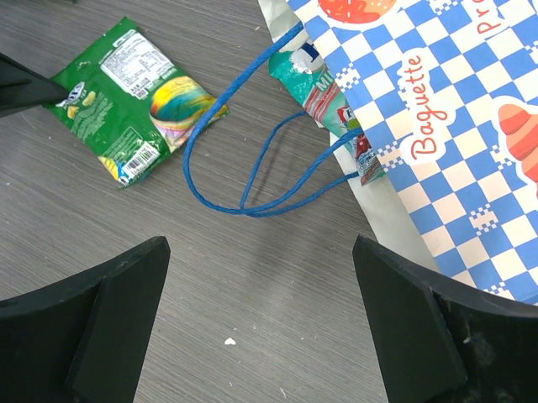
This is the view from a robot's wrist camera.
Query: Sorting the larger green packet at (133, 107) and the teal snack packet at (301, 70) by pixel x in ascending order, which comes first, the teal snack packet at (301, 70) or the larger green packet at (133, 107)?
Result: the larger green packet
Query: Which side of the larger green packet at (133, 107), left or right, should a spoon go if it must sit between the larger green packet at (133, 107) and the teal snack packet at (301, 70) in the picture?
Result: right
